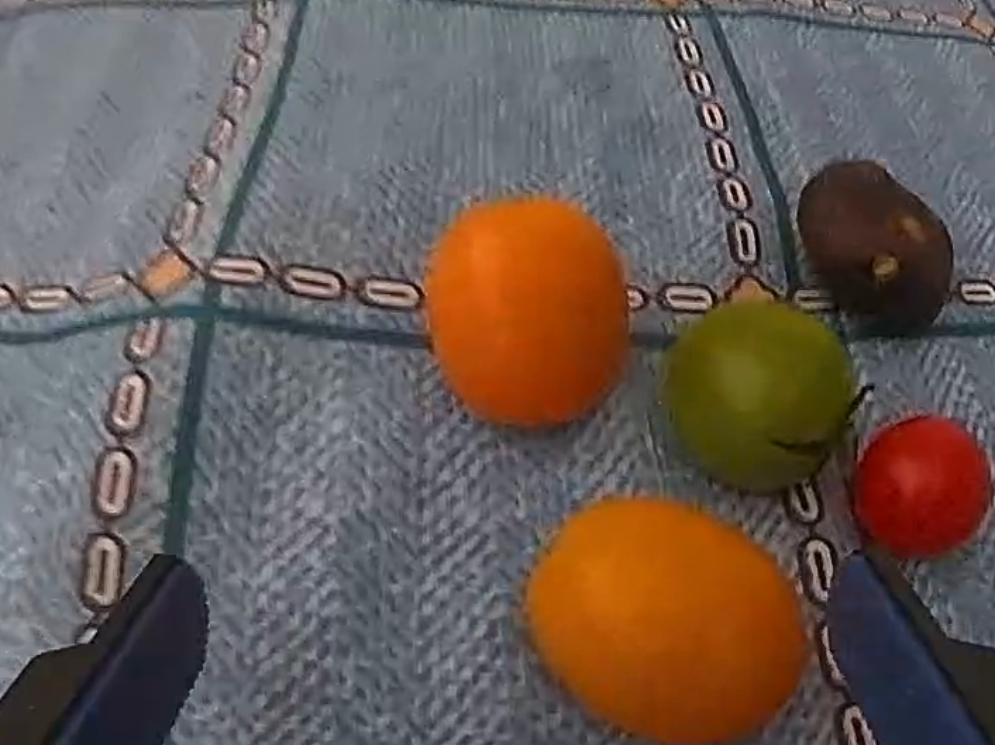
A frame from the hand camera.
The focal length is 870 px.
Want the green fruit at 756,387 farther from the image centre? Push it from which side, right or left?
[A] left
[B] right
A
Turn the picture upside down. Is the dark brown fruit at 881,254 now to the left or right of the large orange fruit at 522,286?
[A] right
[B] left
B
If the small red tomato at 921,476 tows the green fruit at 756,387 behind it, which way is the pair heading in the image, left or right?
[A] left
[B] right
B
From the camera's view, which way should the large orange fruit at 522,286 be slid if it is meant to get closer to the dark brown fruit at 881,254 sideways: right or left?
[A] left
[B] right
B
